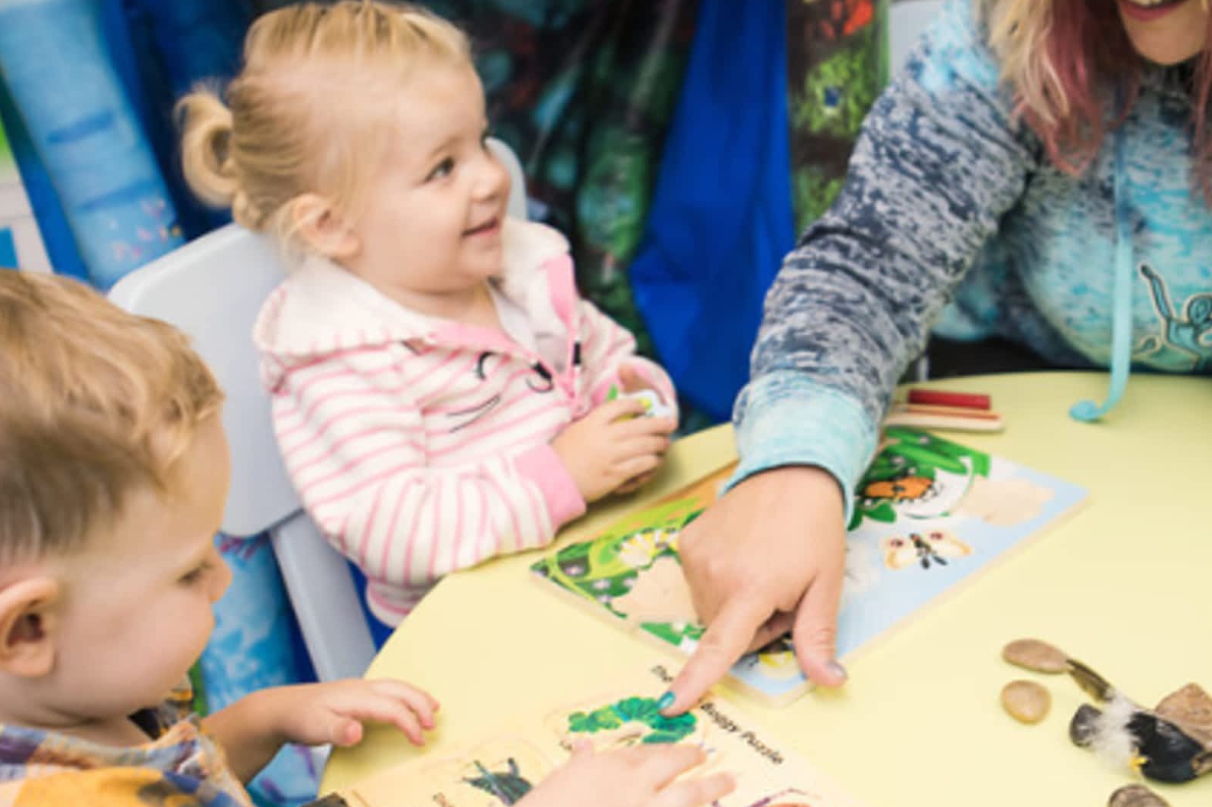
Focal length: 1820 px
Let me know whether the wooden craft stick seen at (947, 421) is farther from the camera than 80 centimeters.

Yes.

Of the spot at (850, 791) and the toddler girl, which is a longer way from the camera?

The toddler girl.

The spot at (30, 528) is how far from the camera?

78.1 centimeters.

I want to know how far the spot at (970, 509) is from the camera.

110.3 centimeters.

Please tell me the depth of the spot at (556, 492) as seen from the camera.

114.9 centimeters.

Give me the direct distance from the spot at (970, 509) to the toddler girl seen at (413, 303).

43.0 centimeters.

